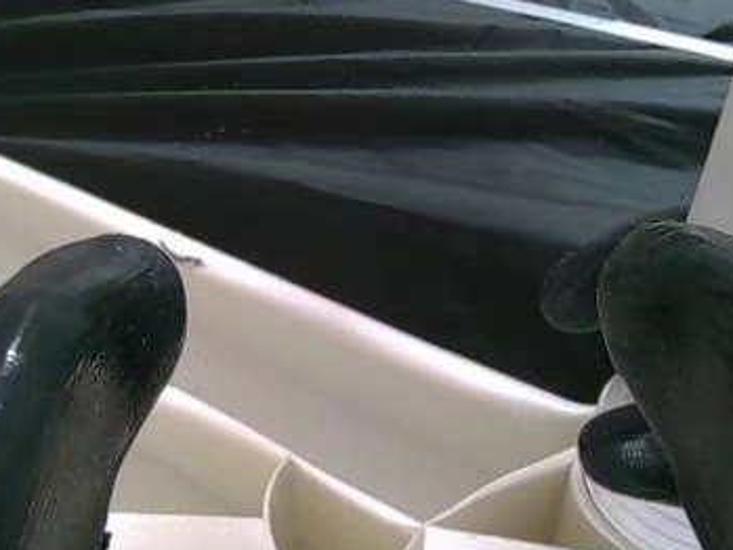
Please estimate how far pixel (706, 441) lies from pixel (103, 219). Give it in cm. Roughly 23.6 cm
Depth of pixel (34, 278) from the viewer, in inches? Roughly 3.1 in
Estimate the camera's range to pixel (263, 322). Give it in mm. Roughly 254 mm
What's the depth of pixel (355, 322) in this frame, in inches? Roughly 9.5 in
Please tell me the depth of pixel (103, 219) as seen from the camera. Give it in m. Roughly 0.282 m
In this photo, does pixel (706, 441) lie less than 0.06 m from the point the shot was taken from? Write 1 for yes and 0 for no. 0
